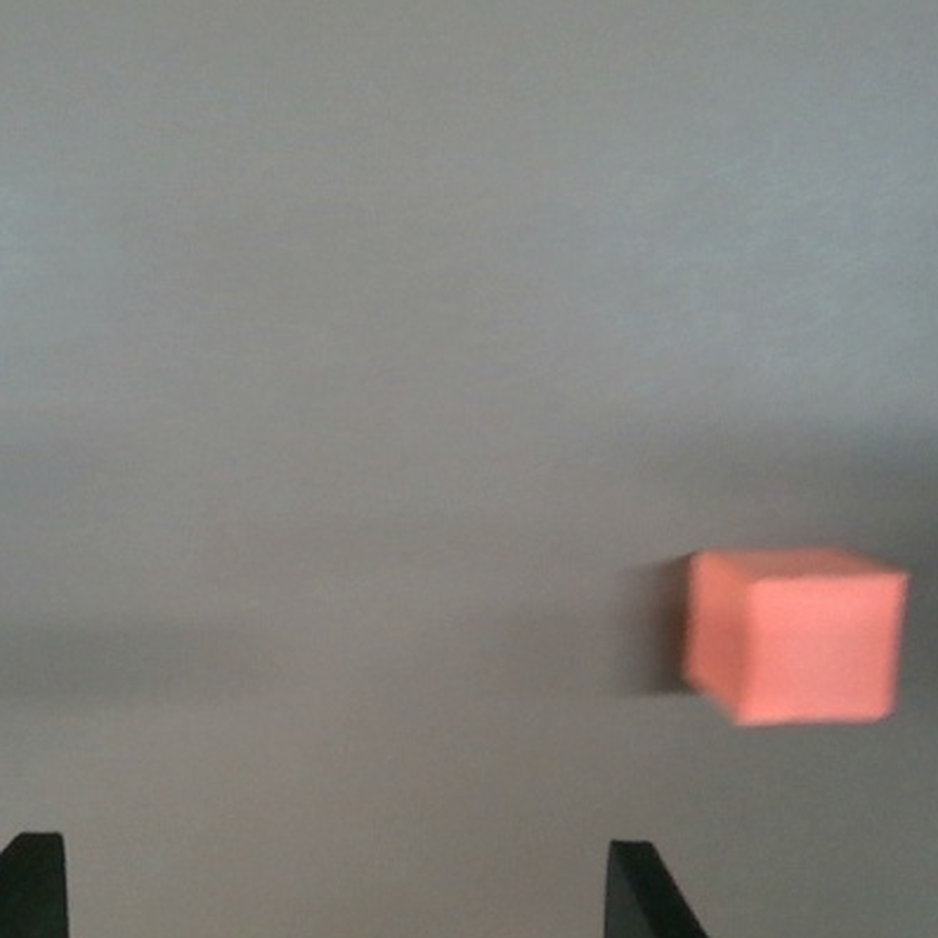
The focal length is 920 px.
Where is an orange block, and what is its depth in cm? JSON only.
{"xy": [795, 639], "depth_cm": 35.7}
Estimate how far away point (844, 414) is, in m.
0.398
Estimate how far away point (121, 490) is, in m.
0.398
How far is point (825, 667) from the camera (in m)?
0.360
